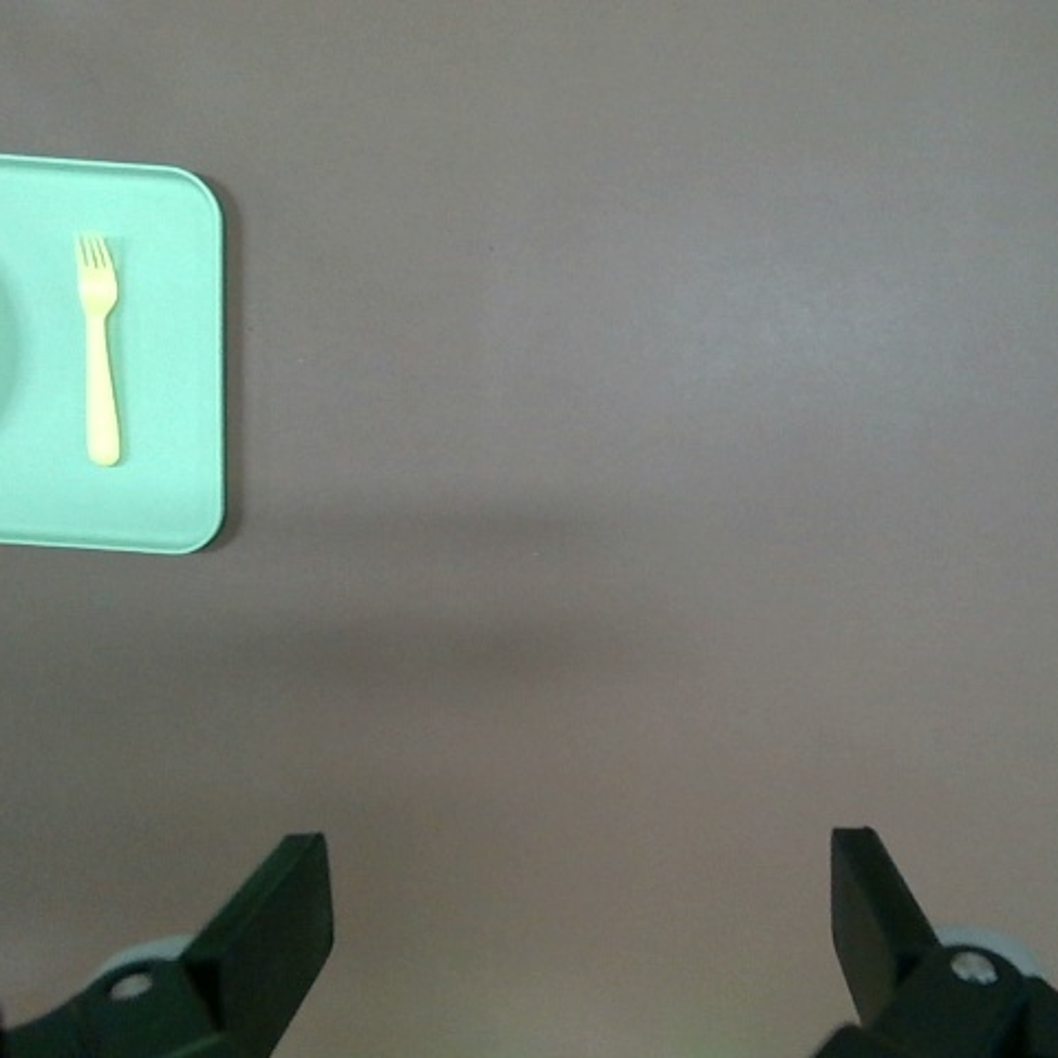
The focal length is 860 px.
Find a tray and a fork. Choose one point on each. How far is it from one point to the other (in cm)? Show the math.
Tray: at (12, 479), depth: about 61.1 cm
Fork: at (91, 252), depth: about 58.5 cm
Gap in the image plane: about 17.3 cm
Depth gap = 61.1 - 58.5 = 2.6 cm
Distance = sqrt(gap in the image plane^2 + depth gap^2) = sqrt(17.3^2 + 2.6^2) = 17.5 cm
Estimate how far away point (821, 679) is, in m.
0.63
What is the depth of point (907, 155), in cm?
57.1
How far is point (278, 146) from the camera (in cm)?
57.4
